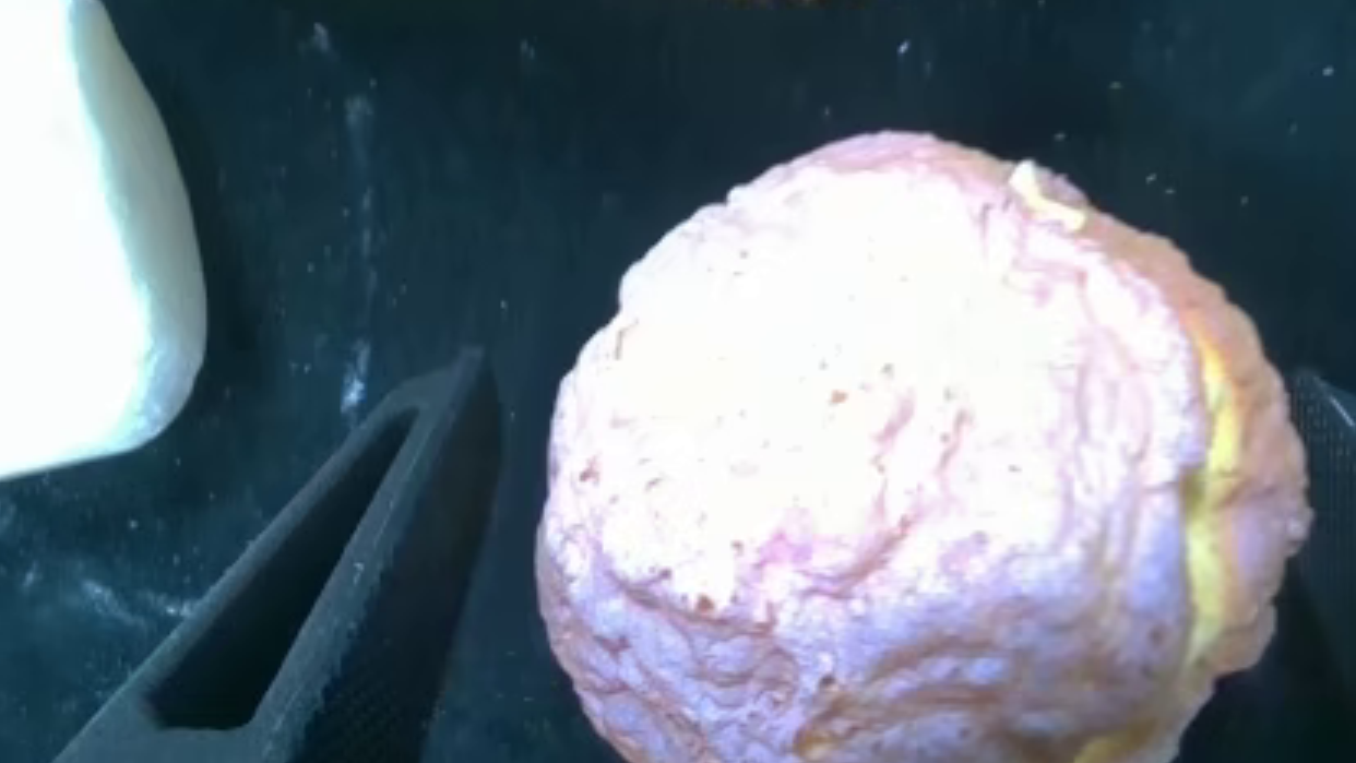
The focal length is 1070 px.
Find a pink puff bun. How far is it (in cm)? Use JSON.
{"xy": [892, 492], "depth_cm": 8.1}
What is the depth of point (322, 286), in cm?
13.9
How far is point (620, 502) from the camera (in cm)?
8.8
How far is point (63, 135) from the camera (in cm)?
11.8
